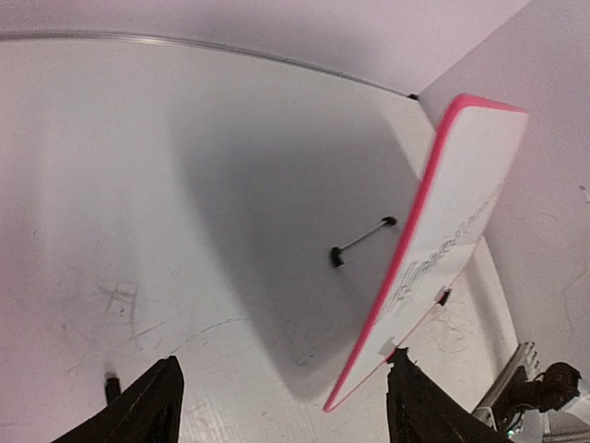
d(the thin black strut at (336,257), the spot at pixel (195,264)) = 180 mm
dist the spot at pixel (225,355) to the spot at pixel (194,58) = 407 mm
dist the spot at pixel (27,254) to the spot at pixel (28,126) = 148 mm
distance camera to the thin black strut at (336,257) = 394 mm
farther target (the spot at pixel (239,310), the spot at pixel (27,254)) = the spot at pixel (239,310)
